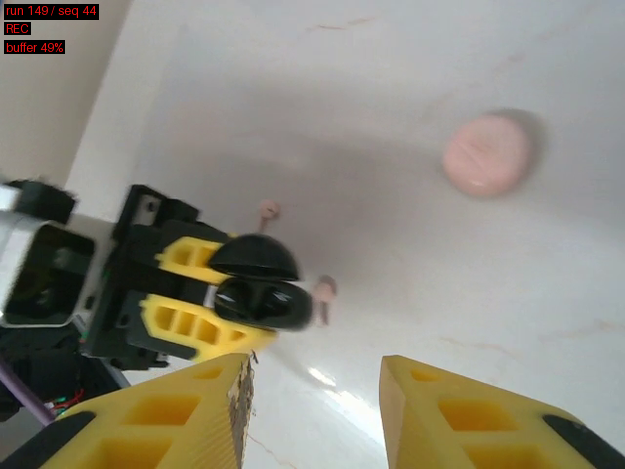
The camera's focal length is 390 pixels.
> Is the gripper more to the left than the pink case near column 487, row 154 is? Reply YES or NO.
YES
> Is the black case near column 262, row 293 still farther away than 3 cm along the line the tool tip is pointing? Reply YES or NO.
YES
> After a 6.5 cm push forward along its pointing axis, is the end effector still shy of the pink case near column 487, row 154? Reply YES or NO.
YES
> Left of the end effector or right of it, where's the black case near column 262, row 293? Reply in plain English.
To grasp the black case near column 262, row 293, the jaws have to slide left.
